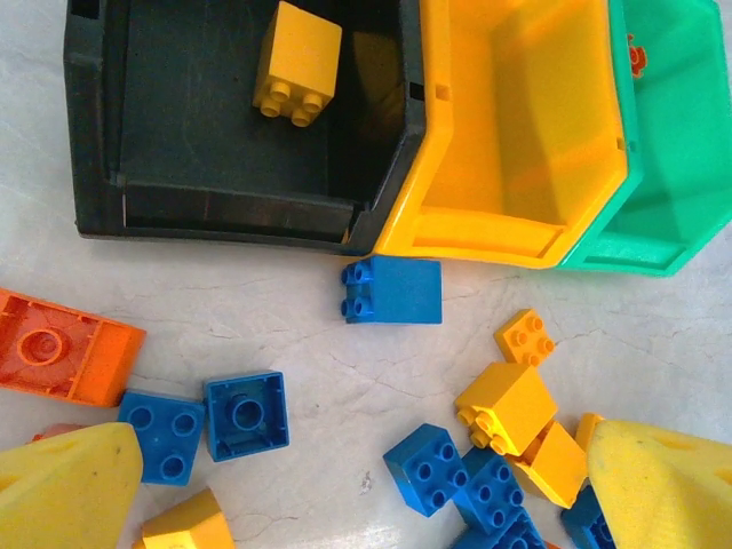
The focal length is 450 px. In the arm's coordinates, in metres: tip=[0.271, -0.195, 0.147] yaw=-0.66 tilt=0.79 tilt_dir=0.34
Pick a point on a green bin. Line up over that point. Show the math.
Green bin: at (675, 172)
Spot straight below the gripper: (239, 403)
Gap right in the picture ≈ 0.287 m
Gap up in the picture ≈ 0.143 m
Picture right, in the arm's axes = (cos(yaw), sin(yaw)) = (cos(-0.66), sin(-0.66)) = (0.790, -0.613)
Picture up, in the arm's axes = (-sin(yaw), cos(yaw)) = (0.613, 0.790)
Move = gap right × picture right + gap up × picture up = 0.287 × (0.790, -0.613) + 0.143 × (0.613, 0.790) = (0.314, -0.063) m
Goal = tip + move = (0.271, -0.195) + (0.314, -0.063) = (0.585, -0.258) m
Length of the move = √(0.314² + (-0.063)²) = 0.320 m
Lined up already (within 0.02 m)? 0.320 ≥ 0.02, so no
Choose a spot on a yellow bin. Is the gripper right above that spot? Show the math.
Yellow bin: at (458, 217)
Spot straight below the gripper: (239, 403)
Gap right in the picture ≈ 0.094 m
Gap up in the picture ≈ 0.084 m
Picture right, in the arm's axes = (cos(yaw), sin(yaw)) = (cos(-0.66), sin(-0.66)) = (0.790, -0.613)
Picture up, in the arm's axes = (-sin(yaw), cos(yaw)) = (0.613, 0.790)
Move = gap right × picture right + gap up × picture up = 0.094 × (0.790, -0.613) + 0.084 × (0.613, 0.790) = (0.126, 0.009) m
Goal = tip + move = (0.271, -0.195) + (0.126, 0.009) = (0.397, -0.186) m
Length of the move = √(0.126² + 0.009²) = 0.126 m
Lined up (within 0.02 m)? 0.126 ≥ 0.02, so no
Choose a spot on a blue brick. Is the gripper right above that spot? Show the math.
Blue brick: at (392, 289)
Spot straight below the gripper: (239, 403)
Gap right in the picture ≈ 0.067 m
Gap up in the picture ≈ 0.051 m
Picture right, in the arm's axes = (cos(yaw), sin(yaw)) = (cos(-0.66), sin(-0.66)) = (0.790, -0.613)
Picture up, in the arm's axes = (-sin(yaw), cos(yaw)) = (0.613, 0.790)
Move = gap right × picture right + gap up × picture up = 0.067 × (0.790, -0.613) + 0.051 × (0.613, 0.790) = (0.084, -0.001) m
Goal = tip + move = (0.271, -0.195) + (0.084, -0.001) = (0.355, -0.196) m
Length of the move = √(0.084² + (-0.001)²) = 0.084 m
Lined up (within 0.02 m)? 0.084 ≥ 0.02, so no
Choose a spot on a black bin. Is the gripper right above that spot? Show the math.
Black bin: at (97, 137)
Spot straight below the gripper: (239, 403)
Gap right in the picture ≈ -0.057 m
Gap up in the picture ≈ 0.087 m
Picture right, in the arm's axes = (cos(yaw), sin(yaw)) = (cos(-0.66), sin(-0.66)) = (0.790, -0.613)
Picture up, in the arm's axes = (-sin(yaw), cos(yaw)) = (0.613, 0.790)
Move = gap right × picture right + gap up × picture up = -0.057 × (0.790, -0.613) + 0.087 × (0.613, 0.790) = (0.008, 0.104) m
Goal = tip + move = (0.271, -0.195) + (0.008, 0.104) = (0.279, -0.091) m
Length of the move = √(0.008² + 0.104²) = 0.104 m
Lined up (within 0.02 m)? 0.104 ≥ 0.02, so no
